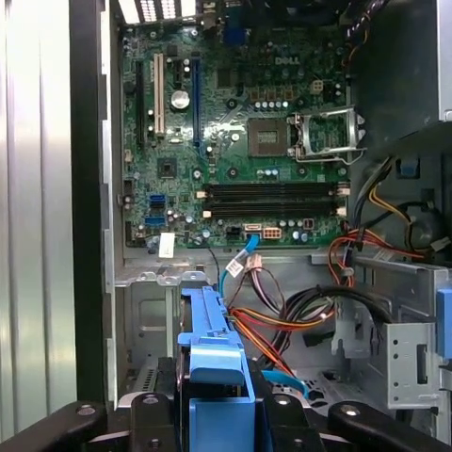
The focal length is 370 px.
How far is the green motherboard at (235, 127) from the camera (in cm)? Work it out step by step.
True size ≈ 21.7 cm
Endpoints: (235, 45), (235, 244)
Apparent size = 244 - 45 = 199 px
Distance from the camera = focal length · true size / apparent size = 370 · 21.7 / 199 = 40.3 cm
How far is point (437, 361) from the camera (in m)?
0.258
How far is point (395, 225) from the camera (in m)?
0.410
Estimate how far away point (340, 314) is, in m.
0.361
